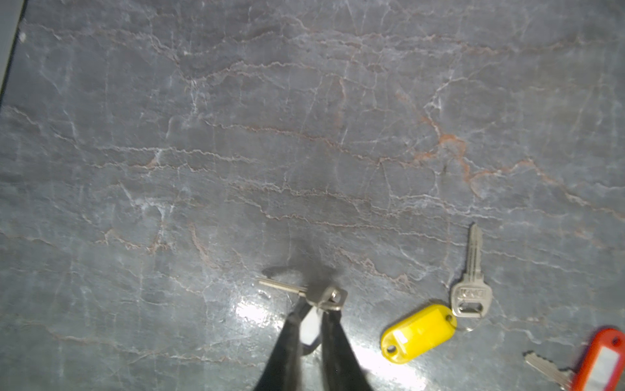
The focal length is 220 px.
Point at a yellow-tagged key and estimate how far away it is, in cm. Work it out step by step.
Location: (426, 329)
Edge pixels: (382, 353), (453, 314)
Span in pixels = √((453 - 382)² + (353 - 314)²) = 81 px
Physical span ≈ 4.9 cm
Distance from the camera = focal length · physical span / span in pixels = 220 · 4.9 / 81 = 13.3 cm
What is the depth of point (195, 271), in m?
0.137
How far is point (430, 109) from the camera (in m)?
0.128
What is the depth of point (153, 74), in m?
0.131
